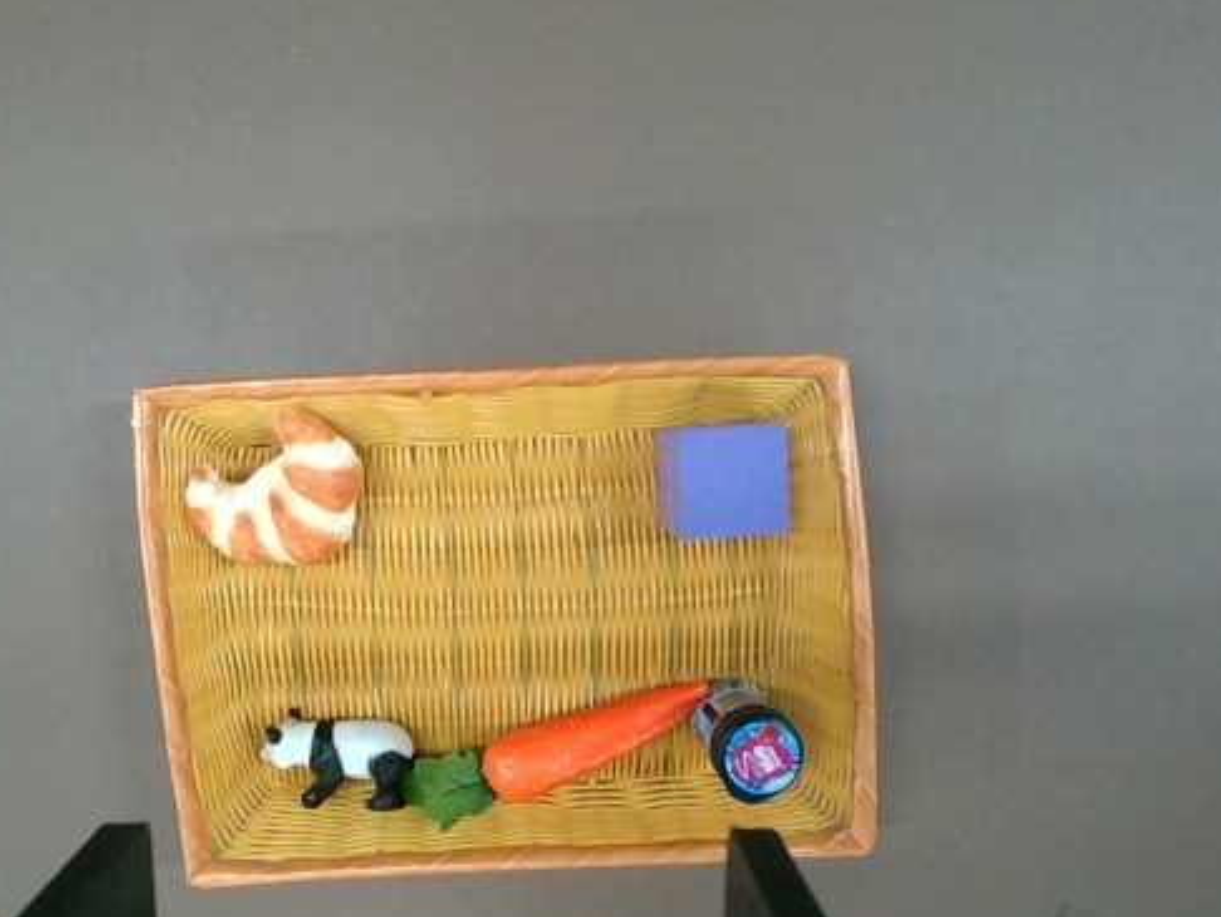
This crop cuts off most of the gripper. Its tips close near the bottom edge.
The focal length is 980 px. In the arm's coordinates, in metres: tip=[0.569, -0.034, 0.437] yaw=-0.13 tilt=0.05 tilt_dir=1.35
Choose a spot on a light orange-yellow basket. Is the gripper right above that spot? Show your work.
Light orange-yellow basket: pixel (511, 589)
Where the gripper would land: (482, 591)
Offset right in the image ≈ 0.017 m
Offset up in the image ≈ 0.000 m
Image right, in the arm's axes = (cos(yaw), sin(yaw)) = (cos(-0.13), sin(-0.13)) = (0.992, -0.130)
Image up, in the arm's axes = (-sin(yaw), cos(yaw)) = (0.130, 0.992)
Move = offset right × image right + offset up × image up = 0.017 × (0.992, -0.130) + 0.000 × (0.130, 0.992) = (0.017, -0.002) m
New position = tip + move = (0.569, -0.034) + (0.017, -0.002) = (0.586, -0.036) m
Length of the move = √(0.017² + (-0.002)²) = 0.017 m
Lined up (within 0.02 m)? 0.017 < 0.02, so yes
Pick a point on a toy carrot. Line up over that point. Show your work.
Toy carrot: pixel (538, 757)
Where the gripper would land: (482, 591)
Offset right in the image ≈ 0.032 m
Offset up in the image ≈ -0.097 m
Image right, in the arm's axes = (cos(yaw), sin(yaw)) = (cos(-0.13), sin(-0.13)) = (0.992, -0.130)
Image up, in the arm's axes = (-sin(yaw), cos(yaw)) = (0.130, 0.992)
Move = offset right × image right + offset up × image up = 0.032 × (0.992, -0.130) + (-0.097) × (0.130, 0.992) = (0.019, -0.100) m
New position = tip + move = (0.569, -0.034) + (0.019, -0.100) = (0.588, -0.134) m
Length of the move = √(0.019² + (-0.100)²) = 0.102 m
Lined up to begin with (within 0.02 m)? 0.102 ≥ 0.02, so no
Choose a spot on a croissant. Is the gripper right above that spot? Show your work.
Croissant: pixel (295, 513)
Where the gripper would land: (482, 591)
Offset right in the image ≈ -0.103 m
Offset up in the image ≈ 0.051 m
Image right, in the arm's axes = (cos(yaw), sin(yaw)) = (cos(-0.13), sin(-0.13)) = (0.992, -0.130)
Image up, in the arm's axes = (-sin(yaw), cos(yaw)) = (0.130, 0.992)
Move = offset right × image right + offset up × image up = -0.103 × (0.992, -0.130) + 0.051 × (0.130, 0.992) = (-0.096, 0.064) m
New position = tip + move = (0.569, -0.034) + (-0.096, 0.064) = (0.473, 0.030) m
Length of the move = √((-0.096)² + 0.064²) = 0.115 m
Lined up (within 0.02 m)? 0.115 ≥ 0.02, so no
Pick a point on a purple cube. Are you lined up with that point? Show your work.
Purple cube: pixel (724, 471)
Where the gripper would land: (482, 591)
Offset right in the image ≈ 0.135 m
Offset up in the image ≈ 0.070 m
Image right, in the arm's axes = (cos(yaw), sin(yaw)) = (cos(-0.13), sin(-0.13)) = (0.992, -0.130)
Image up, in the arm's axes = (-sin(yaw), cos(yaw)) = (0.130, 0.992)
Move = offset right × image right + offset up × image up = 0.135 × (0.992, -0.130) + 0.070 × (0.130, 0.992) = (0.143, 0.052) m
New position = tip + move = (0.569, -0.034) + (0.143, 0.052) = (0.712, 0.018) m
Length of the move = √(0.143² + 0.052²) = 0.152 m
Lined up (within 0.02 m)? 0.152 ≥ 0.02, so no
